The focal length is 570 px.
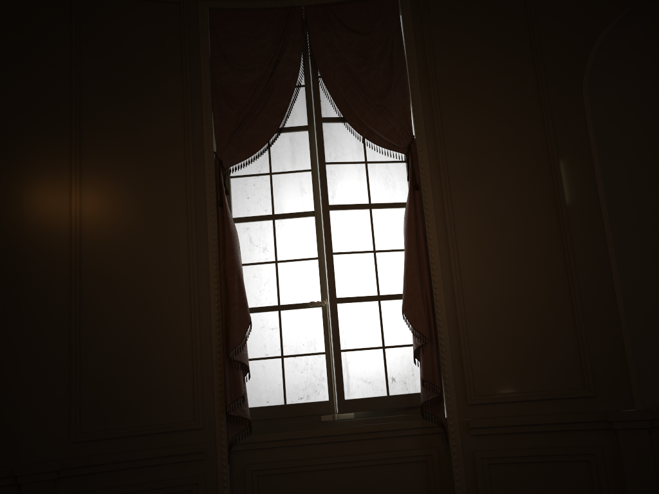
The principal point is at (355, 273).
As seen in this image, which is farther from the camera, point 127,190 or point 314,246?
point 314,246

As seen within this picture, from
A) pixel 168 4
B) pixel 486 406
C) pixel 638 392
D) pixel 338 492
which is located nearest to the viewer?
pixel 638 392

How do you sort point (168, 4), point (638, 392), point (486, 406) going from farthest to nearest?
point (168, 4)
point (486, 406)
point (638, 392)

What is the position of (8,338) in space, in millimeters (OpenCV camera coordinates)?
(-1870, 351, 3069)

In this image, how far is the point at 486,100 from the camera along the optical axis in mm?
3589

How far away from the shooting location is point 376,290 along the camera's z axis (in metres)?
3.71

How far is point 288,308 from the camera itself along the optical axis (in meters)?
3.75

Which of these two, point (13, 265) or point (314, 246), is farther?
point (314, 246)

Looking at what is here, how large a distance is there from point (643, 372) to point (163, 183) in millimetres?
3032

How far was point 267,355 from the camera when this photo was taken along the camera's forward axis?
12.2ft

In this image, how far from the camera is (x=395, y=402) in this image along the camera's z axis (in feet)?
11.7

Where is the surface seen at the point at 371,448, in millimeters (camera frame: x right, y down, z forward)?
(95, 1101, 3596)

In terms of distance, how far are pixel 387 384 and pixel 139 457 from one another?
4.92 ft

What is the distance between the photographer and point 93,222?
3.38m

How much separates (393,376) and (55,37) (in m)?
2.96

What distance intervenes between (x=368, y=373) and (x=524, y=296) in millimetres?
1064

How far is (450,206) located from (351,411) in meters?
1.42

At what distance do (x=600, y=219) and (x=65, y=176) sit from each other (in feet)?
10.2

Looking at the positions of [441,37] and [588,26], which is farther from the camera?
[441,37]

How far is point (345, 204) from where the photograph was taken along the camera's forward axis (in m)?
3.78

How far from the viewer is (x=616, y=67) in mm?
3484

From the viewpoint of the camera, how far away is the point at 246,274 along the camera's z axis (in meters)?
3.80

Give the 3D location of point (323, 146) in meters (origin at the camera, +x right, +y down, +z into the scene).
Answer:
(-0.22, -0.85, 3.82)
